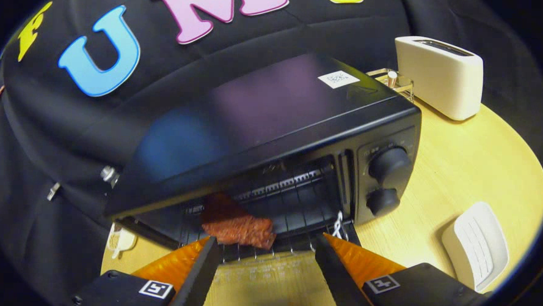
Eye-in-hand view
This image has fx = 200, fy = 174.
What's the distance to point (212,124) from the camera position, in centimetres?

19.7 cm

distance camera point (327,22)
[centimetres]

48.9 cm

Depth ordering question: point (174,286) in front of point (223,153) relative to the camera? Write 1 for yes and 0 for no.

1

